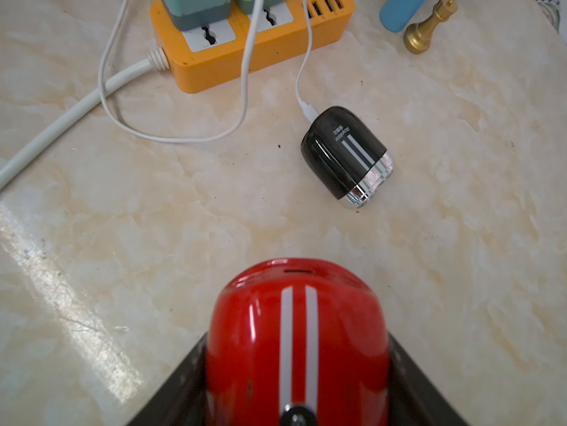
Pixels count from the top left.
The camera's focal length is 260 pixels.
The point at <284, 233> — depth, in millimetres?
approx. 204 millimetres
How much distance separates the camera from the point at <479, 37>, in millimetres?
approx. 285 millimetres
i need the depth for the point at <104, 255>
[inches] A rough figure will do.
approx. 7 inches
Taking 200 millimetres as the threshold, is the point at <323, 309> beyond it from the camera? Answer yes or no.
no
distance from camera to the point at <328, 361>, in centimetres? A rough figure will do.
approx. 7 centimetres
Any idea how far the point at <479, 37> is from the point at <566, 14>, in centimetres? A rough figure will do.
approx. 17 centimetres
